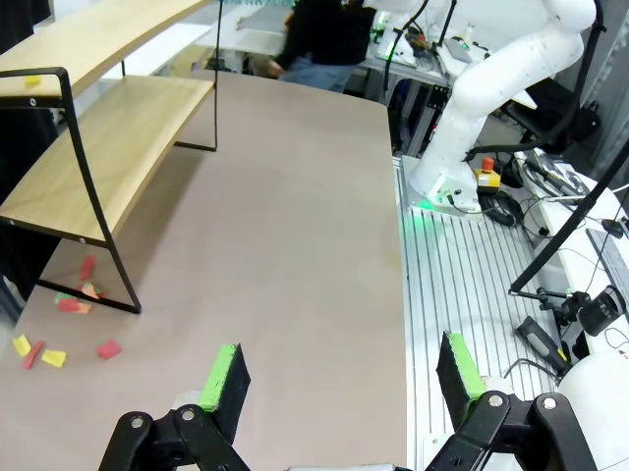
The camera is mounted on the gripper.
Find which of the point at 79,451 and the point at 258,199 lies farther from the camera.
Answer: the point at 258,199
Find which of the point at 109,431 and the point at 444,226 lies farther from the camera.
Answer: the point at 444,226
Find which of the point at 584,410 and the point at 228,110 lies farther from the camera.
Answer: the point at 228,110
